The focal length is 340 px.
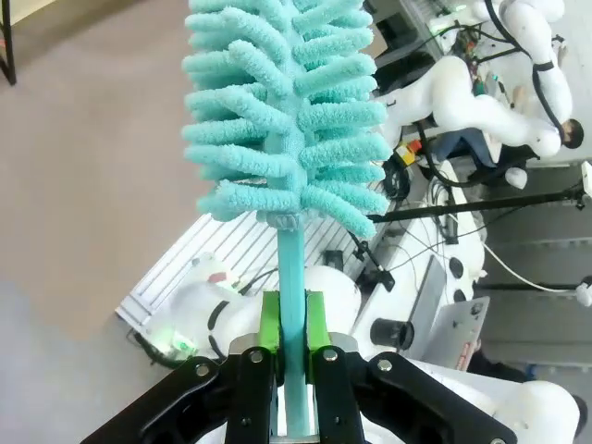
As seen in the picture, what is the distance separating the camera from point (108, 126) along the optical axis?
47.9 cm

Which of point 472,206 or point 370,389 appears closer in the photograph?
point 370,389

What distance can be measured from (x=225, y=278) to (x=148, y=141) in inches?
14.06

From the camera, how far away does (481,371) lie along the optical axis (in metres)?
1.443

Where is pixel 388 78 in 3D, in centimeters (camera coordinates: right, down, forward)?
(63.2, -103.6, 212.2)

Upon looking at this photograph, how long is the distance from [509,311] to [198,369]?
3050 mm

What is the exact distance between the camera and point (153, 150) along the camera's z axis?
0.531m

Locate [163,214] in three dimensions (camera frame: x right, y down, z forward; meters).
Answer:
(-0.228, -0.022, 0.539)

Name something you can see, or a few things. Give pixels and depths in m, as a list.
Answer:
- fluffy teal duster (287, 121): 0.101 m

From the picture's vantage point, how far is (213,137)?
0.332 feet

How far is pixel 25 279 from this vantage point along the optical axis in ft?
1.256

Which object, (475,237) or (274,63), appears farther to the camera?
(475,237)

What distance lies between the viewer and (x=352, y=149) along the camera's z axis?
0.106 metres

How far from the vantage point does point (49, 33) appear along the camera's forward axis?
395 mm

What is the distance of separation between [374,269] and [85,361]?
117.1 cm

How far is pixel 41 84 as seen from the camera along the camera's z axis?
1.301 ft

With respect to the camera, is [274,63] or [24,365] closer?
[274,63]

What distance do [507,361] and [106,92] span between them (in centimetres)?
285.6
